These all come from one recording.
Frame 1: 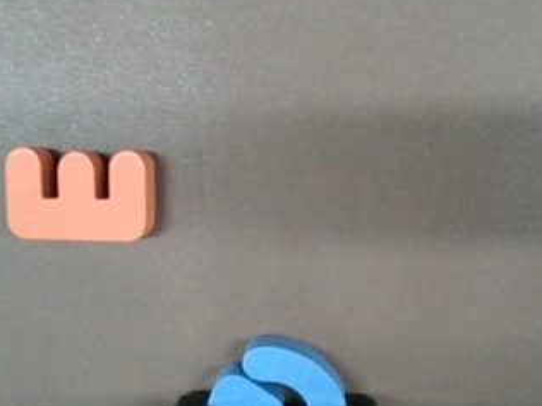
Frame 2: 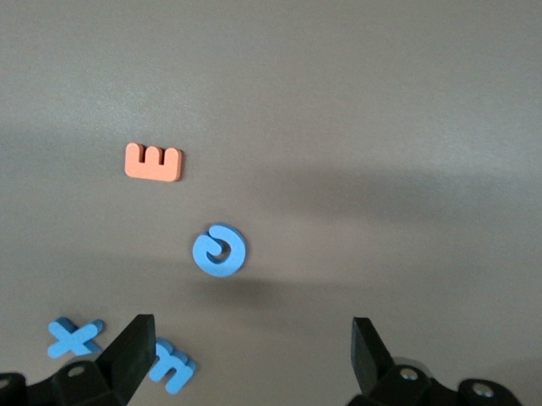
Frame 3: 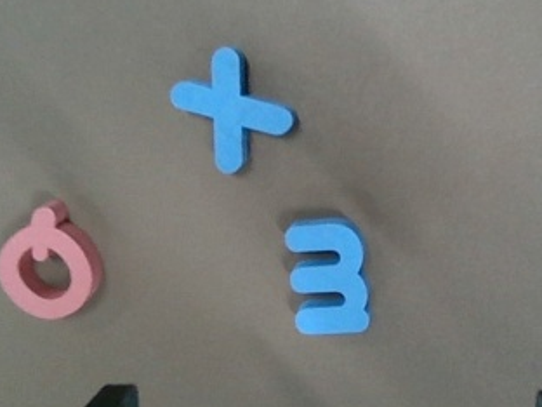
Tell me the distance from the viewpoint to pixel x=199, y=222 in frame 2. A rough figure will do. about 21 centimeters
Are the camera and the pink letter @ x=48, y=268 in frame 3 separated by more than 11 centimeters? yes
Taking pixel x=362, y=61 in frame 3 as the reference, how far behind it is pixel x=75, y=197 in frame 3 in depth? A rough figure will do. about 3 centimeters
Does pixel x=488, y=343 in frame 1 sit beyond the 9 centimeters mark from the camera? yes
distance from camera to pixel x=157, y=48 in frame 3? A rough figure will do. about 22 centimeters
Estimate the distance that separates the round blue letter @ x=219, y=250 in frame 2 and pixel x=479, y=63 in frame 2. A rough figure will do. about 19 centimeters
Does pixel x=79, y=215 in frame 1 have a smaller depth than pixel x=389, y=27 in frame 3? yes
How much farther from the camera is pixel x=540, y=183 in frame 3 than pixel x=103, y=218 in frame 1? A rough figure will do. 5 centimeters
